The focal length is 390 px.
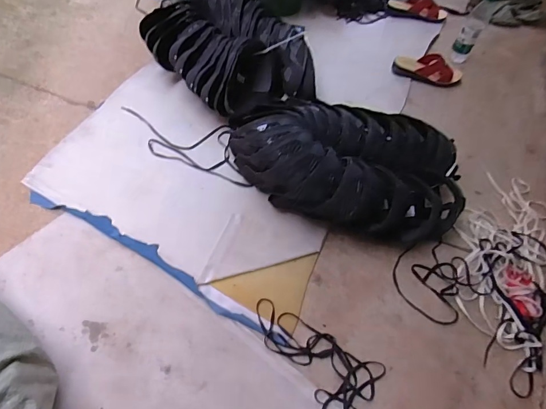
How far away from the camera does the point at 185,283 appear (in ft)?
2.83

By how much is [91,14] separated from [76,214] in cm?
96.7

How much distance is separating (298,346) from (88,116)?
875 mm

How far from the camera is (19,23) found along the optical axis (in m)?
1.40

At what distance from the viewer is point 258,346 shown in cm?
80.5

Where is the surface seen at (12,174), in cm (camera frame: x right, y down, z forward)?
(-69.7, -8.2, 98.4)

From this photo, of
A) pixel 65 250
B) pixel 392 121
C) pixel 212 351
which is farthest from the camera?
pixel 392 121

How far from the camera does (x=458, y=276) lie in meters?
1.02

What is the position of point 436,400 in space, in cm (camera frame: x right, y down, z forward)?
(34.0, 41.4, 84.2)

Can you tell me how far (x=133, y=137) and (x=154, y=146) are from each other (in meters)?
0.07

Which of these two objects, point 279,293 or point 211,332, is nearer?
point 211,332

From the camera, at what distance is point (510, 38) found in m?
1.72

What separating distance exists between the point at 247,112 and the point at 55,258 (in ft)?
2.10

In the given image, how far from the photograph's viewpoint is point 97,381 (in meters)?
0.72

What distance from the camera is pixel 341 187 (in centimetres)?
89.6

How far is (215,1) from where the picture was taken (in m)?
1.37

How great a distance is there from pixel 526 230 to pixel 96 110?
127.5 centimetres

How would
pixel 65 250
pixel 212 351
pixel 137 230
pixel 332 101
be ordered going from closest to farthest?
pixel 212 351 < pixel 65 250 < pixel 137 230 < pixel 332 101

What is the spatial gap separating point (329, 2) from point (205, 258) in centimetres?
124.4

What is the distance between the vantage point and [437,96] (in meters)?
1.53

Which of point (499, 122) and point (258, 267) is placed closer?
point (258, 267)

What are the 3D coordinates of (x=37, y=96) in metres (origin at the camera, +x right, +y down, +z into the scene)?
(-0.739, -0.339, 1.179)
